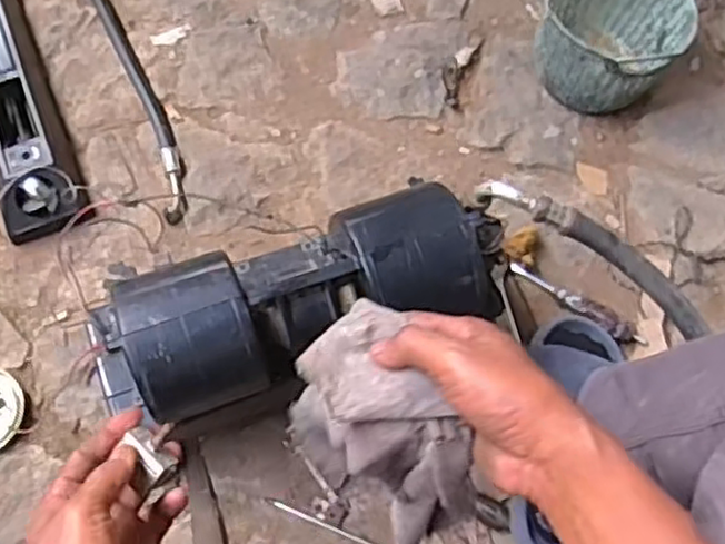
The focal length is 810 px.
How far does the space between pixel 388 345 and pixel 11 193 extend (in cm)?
69.2

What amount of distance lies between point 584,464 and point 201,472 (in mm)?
579

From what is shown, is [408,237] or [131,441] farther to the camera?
[408,237]

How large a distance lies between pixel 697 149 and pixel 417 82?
38.2 cm

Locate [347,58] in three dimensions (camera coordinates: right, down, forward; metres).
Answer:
(-0.020, -0.290, 1.129)

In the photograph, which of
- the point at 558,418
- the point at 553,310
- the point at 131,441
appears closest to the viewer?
the point at 558,418

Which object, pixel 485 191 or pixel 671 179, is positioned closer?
pixel 485 191

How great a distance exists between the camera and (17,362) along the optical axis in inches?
36.63

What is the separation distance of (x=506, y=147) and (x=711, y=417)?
0.586m

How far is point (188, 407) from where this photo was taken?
67.6cm

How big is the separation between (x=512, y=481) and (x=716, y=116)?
0.857 metres

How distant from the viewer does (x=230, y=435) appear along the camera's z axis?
90.5 cm

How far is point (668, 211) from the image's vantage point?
1041 millimetres

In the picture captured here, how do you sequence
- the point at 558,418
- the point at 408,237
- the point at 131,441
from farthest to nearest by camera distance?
the point at 408,237, the point at 131,441, the point at 558,418

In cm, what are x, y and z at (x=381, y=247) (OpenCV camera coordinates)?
(1.7, -1.9, 69.4)

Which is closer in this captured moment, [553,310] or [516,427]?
[516,427]

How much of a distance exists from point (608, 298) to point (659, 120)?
28.5cm

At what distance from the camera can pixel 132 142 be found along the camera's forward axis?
3.502 feet

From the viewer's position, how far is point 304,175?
105.3 centimetres

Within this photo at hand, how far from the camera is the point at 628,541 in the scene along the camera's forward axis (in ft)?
1.309

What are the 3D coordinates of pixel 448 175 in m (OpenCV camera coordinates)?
(0.112, -0.123, 1.063)

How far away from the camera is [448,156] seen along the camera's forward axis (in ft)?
3.516

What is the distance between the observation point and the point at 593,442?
412 millimetres
